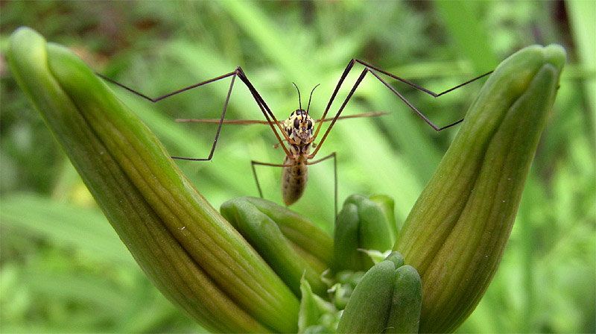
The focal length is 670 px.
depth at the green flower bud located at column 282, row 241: 79 mm.
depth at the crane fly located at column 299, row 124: 100 mm.
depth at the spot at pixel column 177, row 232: 71 mm.
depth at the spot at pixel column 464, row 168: 69 mm.
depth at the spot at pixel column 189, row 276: 72 mm.
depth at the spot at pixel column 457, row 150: 70 mm.
